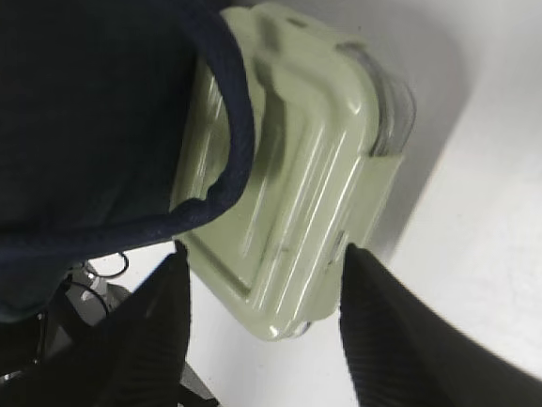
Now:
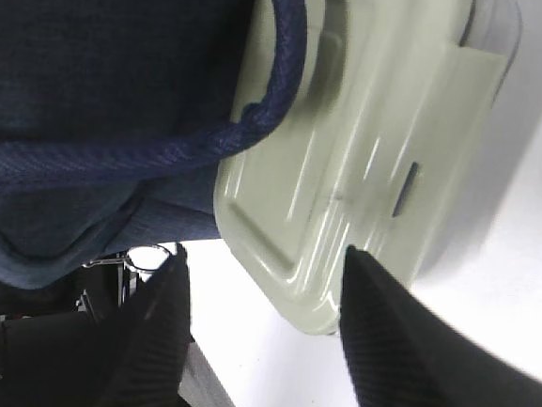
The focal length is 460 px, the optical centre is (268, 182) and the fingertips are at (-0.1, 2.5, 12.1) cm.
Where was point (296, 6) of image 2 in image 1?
[245, 113]
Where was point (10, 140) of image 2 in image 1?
[8, 235]
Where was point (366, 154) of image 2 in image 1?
[306, 222]
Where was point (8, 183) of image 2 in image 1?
[7, 266]
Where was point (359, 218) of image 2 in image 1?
[301, 265]
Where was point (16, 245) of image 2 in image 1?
[12, 305]
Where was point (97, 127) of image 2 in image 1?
[72, 199]
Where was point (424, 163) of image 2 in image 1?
[347, 230]
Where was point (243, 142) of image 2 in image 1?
[210, 217]
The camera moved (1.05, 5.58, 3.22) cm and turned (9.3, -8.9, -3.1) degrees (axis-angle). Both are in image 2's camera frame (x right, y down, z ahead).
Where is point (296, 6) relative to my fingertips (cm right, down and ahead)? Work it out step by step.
Match in image 1: (245, 113)
Lens distortion: small
Without the rotation = (245, 113) rotated by (-9.3, 8.9, 3.1) degrees = (318, 189)
Disparity in y = 189 − 6 = 183 px
Pixels from centre = 189 − 182 = 7 px
Depth = (focal length × move down − pixels from centre × move ahead) / disparity = (460 × 5.58 − 7 × 3.22) / 183 = (2566.8 − 22.54) / 183 = 2544.26 / 183 = 13.9 cm
Right of the camera = (x − centre x) × depth / focal length = (296 − 268) × 13.9 / 460 = 0.8 cm
Down from the camera = (y − centre y) × depth / focal length = (6 − 182) × 13.9 / 460 = -5.3 cm
Offset = (right, down, depth) − fingertips = (0.8, -5.3, 13.9) − (-0.1, 2.5, 12.1) = (0.9, -7.8, 1.8) cm
Between the fingers? no
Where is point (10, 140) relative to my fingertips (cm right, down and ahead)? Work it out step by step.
Match in image 1: (8, 235)
Lens distortion: small
Without the rotation = (8, 235) rotated by (-9.3, 8.9, 3.1) degrees = (85, 294)
Disparity in y = 294 − 140 = 154 px
Pixels from centre = 294 − 182 = 112 px
Depth = (focal length × move down − pixels from centre × move ahead) / disparity = (460 × 5.58 − 112 × 3.22) / 154 = (2566.8 − 360.64) / 154 = 2206.16 / 154 = 14.3 cm
Right of the camera = (x − centre x) × depth / focal length = (10 − 268) × 14.3 / 460 = -8.0 cm
Down from the camera = (y − centre y) × depth / focal length = (140 − 182) × 14.3 / 460 = -1.3 cm
Offset = (right, down, depth) − fingertips = (-8.0, -1.3, 14.3) − (-0.1, 2.5, 12.1) = (-7.9, -3.8, 2.2) cm
Between the fingers? no
